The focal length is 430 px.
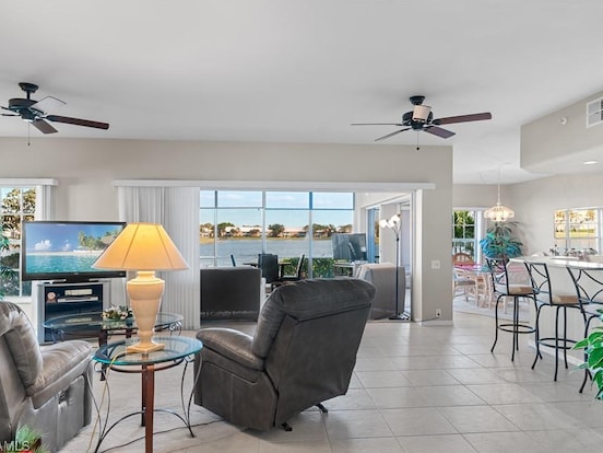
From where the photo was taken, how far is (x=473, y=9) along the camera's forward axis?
264 centimetres

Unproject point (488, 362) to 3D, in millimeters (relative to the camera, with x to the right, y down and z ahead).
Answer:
(2047, 1487, 4639)

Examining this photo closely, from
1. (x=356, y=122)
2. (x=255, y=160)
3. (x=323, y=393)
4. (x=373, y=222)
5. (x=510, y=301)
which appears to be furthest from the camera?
(x=373, y=222)

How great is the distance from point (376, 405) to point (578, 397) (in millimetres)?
1761

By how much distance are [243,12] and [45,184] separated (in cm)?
465

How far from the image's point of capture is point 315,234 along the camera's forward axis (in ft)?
37.2

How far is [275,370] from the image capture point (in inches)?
110

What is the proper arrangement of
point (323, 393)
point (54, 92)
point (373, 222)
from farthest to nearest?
point (373, 222), point (54, 92), point (323, 393)

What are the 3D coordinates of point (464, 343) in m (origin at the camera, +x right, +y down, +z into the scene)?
(2.11, 1.51, 5.49)

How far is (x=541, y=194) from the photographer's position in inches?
409

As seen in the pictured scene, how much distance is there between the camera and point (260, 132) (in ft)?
19.3

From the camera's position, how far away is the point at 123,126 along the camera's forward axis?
5.52m

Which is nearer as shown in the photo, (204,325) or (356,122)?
(356,122)

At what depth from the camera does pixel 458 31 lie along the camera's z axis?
2929 mm

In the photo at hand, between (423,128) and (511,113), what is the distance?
4.38 feet

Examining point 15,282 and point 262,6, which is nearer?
point 262,6

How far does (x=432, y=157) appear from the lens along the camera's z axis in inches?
265

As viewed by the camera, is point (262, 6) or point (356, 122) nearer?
point (262, 6)

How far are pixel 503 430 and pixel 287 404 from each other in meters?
1.56

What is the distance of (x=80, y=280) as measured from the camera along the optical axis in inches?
220

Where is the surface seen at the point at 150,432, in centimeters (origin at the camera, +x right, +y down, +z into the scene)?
(-92, 125, 259)

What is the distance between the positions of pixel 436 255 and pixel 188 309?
3.88 meters

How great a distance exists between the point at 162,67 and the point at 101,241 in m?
2.98
